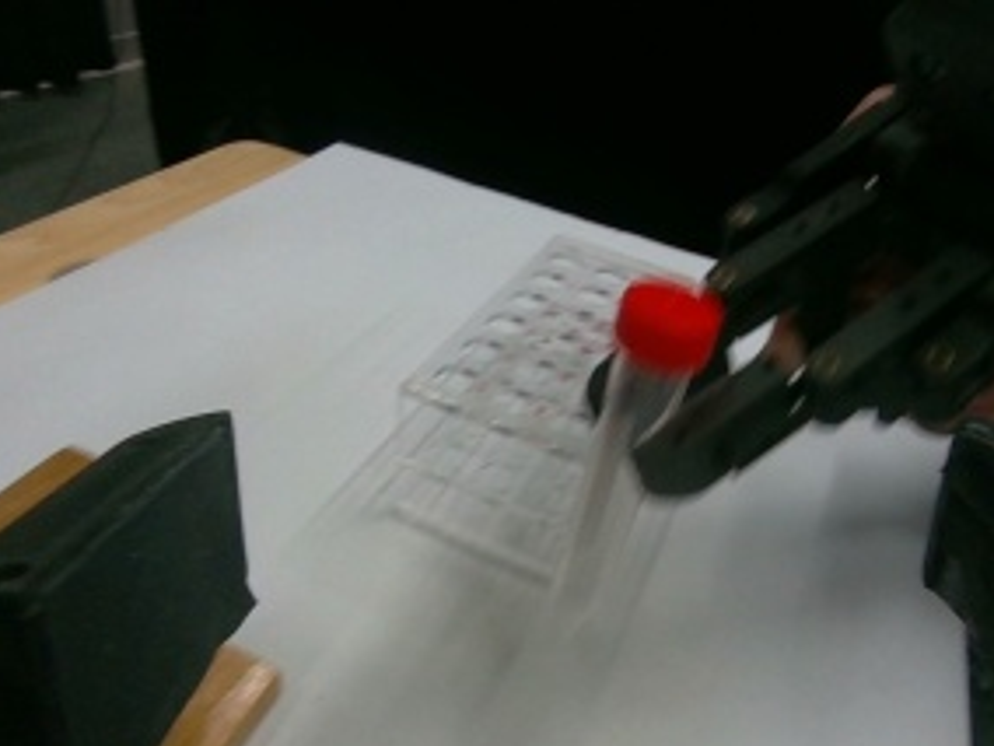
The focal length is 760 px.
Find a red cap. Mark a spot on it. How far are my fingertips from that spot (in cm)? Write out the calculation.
Where the fingertips would meet: at (579, 472), depth ≈ 11.4 cm
Red cap: at (670, 313), depth ≈ 15.6 cm
Ahead = object depth − fingertip depth = 15.6 − 11.4 = 4.2 cm
Right of the fingertips ≈ 2.2 cm
Down from the fingertips ≈ -3.0 cm
Total distance = √(ahead² + right² + down²) = √(4.2² + 2.2² + (-3.0)²) = 5.6 cm
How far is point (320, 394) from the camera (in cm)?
38.7
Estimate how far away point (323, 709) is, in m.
0.259
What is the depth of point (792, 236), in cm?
20.2
